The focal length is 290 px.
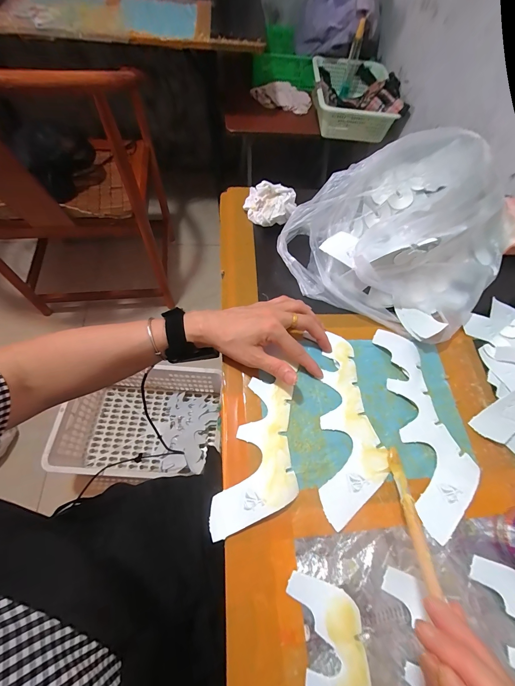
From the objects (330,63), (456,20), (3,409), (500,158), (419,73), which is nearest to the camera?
(3,409)

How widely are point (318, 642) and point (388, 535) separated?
10.9cm

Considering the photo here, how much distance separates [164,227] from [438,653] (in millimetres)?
1407

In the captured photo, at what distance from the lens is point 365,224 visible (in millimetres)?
412

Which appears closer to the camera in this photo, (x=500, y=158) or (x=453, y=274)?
(x=453, y=274)

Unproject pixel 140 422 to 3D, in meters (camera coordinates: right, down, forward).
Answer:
(-0.394, 0.268, 0.961)

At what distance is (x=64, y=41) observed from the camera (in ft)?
2.360

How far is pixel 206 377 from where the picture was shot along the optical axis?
2.950ft

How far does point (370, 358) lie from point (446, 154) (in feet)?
1.029

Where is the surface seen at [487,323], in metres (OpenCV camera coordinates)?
(0.327, -0.028, 0.407)

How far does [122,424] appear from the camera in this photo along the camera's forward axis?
95.4 centimetres

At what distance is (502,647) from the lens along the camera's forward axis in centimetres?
25.0

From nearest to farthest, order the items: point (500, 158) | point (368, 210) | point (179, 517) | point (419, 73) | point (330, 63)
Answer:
point (368, 210)
point (179, 517)
point (500, 158)
point (419, 73)
point (330, 63)

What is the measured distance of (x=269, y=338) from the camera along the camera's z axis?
0.325m

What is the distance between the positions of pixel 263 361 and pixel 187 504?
329 millimetres

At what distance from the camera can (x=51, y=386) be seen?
0.986ft

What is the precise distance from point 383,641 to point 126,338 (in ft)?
1.236

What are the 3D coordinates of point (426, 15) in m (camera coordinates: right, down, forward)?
(0.479, -0.930, 0.813)

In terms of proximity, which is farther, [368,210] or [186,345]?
[368,210]

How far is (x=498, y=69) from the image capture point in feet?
1.940

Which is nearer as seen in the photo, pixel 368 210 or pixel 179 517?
pixel 368 210

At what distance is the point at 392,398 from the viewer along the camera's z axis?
1.149 ft

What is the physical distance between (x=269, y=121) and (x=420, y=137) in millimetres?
929
